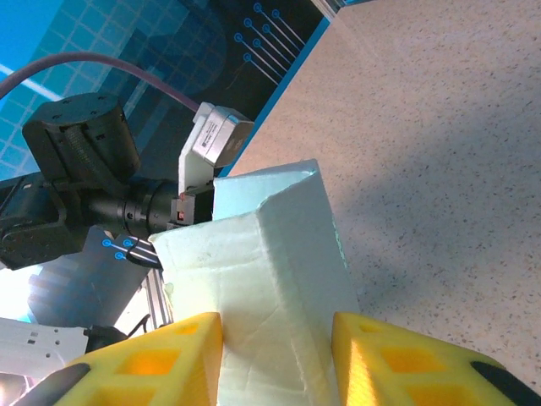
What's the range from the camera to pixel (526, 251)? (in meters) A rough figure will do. 0.26 m
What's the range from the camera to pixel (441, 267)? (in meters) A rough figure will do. 0.30 m
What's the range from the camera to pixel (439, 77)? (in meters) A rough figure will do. 0.40 m
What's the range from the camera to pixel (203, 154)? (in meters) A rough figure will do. 0.25 m
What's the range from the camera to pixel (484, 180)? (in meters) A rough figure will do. 0.31 m
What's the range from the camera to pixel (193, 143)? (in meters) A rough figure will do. 0.25 m
